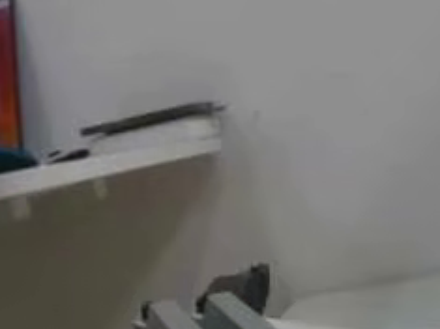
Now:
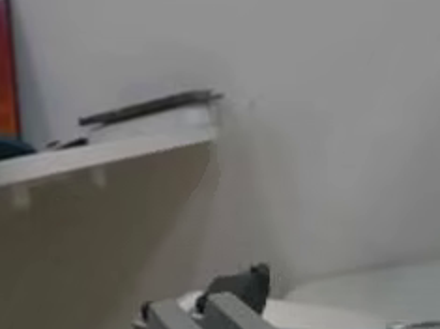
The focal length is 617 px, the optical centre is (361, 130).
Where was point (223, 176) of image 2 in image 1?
[225, 188]
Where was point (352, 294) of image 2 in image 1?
[353, 309]
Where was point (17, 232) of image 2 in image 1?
[17, 241]
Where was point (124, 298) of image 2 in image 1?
[124, 307]
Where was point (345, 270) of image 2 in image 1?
[346, 284]
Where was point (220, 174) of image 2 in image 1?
[221, 186]
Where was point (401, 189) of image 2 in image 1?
[403, 204]
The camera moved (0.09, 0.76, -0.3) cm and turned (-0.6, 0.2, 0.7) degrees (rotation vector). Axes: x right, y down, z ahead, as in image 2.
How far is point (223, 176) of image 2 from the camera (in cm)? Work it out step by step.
In image 1: (225, 188)
Lens distortion: small
With the camera's turn undone = (225, 188) rotated by (0.6, -0.2, -0.7) degrees = (224, 183)
Shift in y = 183 − 176 = 7 px, too small to triangulate
Depth by eye ≈ 77.6 cm
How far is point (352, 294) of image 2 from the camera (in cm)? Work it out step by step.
In image 1: (353, 309)
Lens distortion: small
With the camera's turn undone = (353, 309) rotated by (0.6, -0.2, -0.7) degrees = (353, 302)
Shift in y = 302 − 294 = 8 px, too small to triangulate
Depth by eye ≈ 66.0 cm
